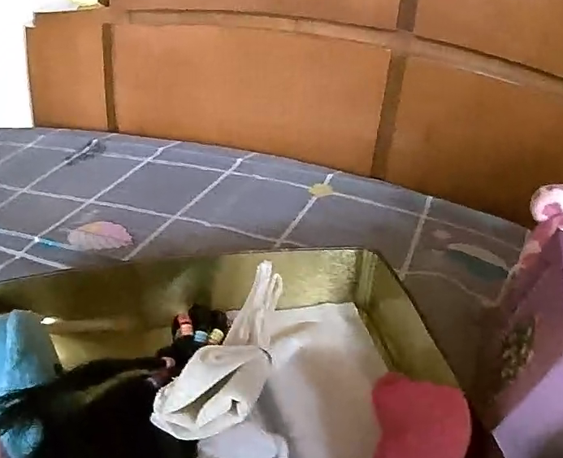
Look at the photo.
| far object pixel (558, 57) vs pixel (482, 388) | Pixel (558, 57) |
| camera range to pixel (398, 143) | 54.0 cm |
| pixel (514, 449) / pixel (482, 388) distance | 5.4 cm |
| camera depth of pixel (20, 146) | 63.5 cm |
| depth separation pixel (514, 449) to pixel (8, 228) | 23.7 cm |
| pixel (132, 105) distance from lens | 66.4 cm |
